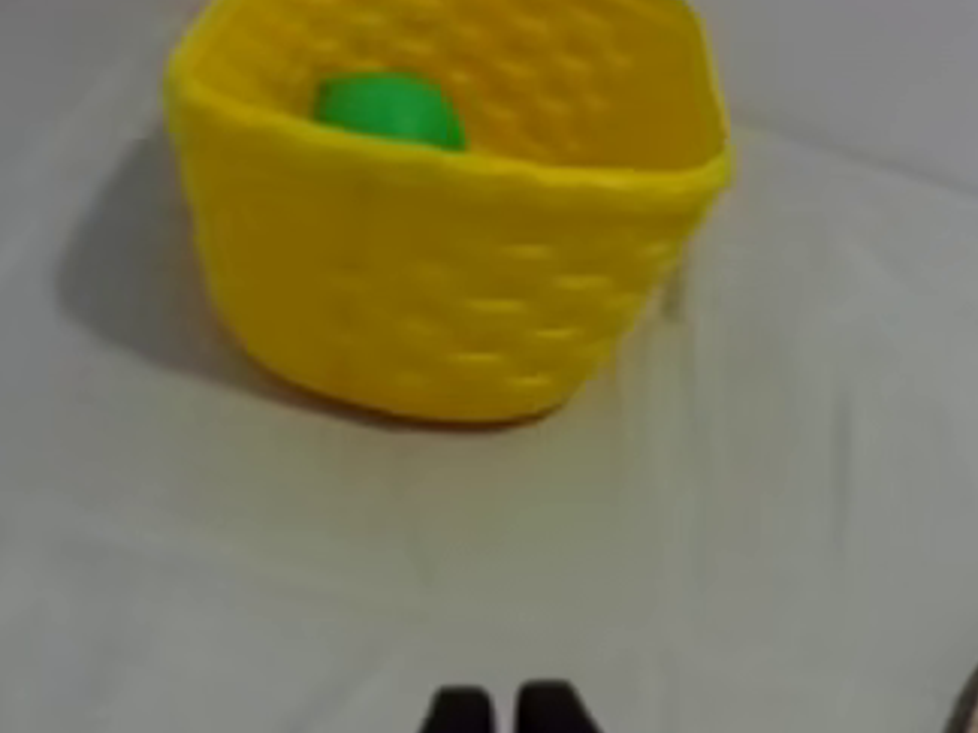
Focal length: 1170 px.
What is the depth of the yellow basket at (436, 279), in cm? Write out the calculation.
True size ≈ 17.5 cm
Edges: (185, 184), (722, 184)
Size in pixels = 722 − 185 = 537 px
Depth = focal length × true size ÷ size in pixels = 1170 × 17.5 ÷ 537 = 38.1 cm
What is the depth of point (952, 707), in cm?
37.7
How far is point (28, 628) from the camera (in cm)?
33.5
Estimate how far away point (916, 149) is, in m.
0.638
